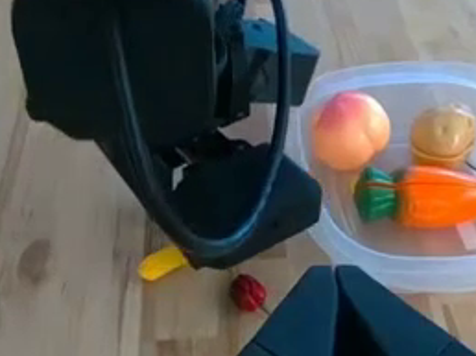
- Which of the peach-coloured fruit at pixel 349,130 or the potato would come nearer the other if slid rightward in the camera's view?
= the peach-coloured fruit
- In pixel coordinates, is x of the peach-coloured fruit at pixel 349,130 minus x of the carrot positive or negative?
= negative
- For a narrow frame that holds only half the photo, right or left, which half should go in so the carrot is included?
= right
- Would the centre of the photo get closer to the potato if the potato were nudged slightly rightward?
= no
